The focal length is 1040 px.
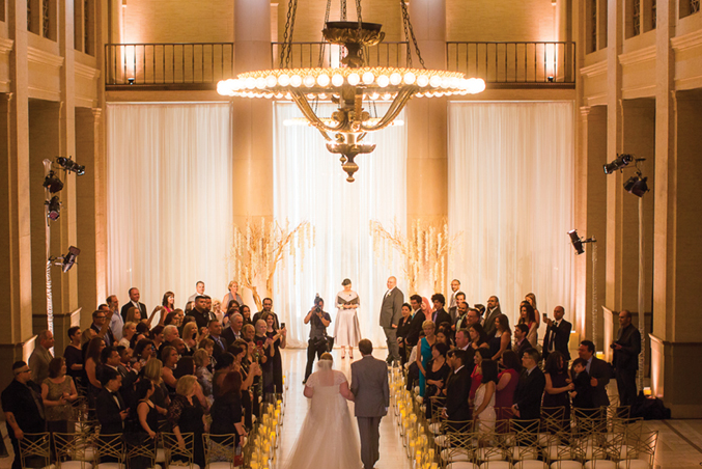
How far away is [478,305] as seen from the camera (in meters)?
15.0

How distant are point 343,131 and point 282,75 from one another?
0.88 meters

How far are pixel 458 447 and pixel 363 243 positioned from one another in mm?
9501

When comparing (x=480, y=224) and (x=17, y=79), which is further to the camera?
(x=480, y=224)

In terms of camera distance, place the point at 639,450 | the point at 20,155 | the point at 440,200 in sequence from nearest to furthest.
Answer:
the point at 639,450 < the point at 20,155 < the point at 440,200

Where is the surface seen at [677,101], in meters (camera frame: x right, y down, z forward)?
(4.19, -1.71, 13.57)

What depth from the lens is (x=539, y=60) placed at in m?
20.8

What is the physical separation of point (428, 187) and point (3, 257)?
8.27 m

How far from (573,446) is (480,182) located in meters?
9.47

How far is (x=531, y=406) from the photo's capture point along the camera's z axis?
1052 centimetres

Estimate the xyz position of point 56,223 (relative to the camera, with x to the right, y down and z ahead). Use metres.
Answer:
(-4.63, -0.17, 16.21)

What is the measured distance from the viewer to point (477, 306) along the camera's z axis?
14945 mm

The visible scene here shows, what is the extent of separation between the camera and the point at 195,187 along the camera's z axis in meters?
19.1

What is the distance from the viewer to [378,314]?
19.4m

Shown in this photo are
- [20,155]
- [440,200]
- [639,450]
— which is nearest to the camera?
[639,450]

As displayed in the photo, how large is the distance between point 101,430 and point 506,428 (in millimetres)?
4024

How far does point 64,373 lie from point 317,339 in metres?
5.16

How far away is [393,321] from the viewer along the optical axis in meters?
16.6

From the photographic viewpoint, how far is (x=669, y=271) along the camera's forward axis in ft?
45.2

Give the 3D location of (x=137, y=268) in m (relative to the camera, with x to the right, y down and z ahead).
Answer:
(-3.95, 0.62, 19.11)

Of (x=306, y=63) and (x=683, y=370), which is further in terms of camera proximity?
(x=306, y=63)

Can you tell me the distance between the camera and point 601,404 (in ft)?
35.4
